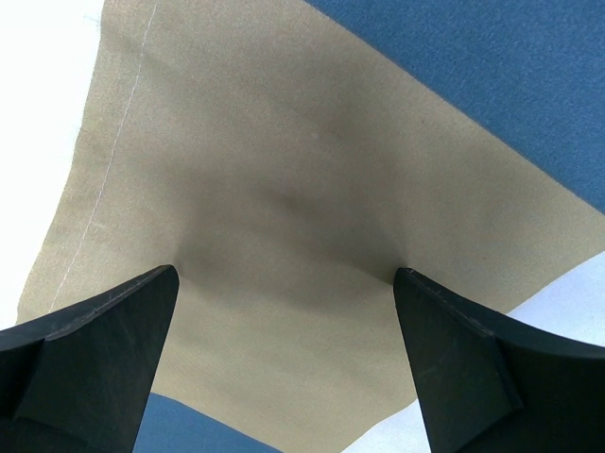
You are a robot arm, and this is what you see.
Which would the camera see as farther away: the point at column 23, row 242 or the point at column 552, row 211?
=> The point at column 23, row 242.
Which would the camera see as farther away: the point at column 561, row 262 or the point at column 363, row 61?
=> The point at column 561, row 262.
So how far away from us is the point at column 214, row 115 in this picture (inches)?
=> 4.9 inches.
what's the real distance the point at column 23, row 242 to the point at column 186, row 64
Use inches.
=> 4.5 inches.
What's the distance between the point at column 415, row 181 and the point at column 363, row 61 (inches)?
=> 1.7 inches.
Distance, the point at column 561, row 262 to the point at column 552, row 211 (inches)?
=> 0.9 inches.
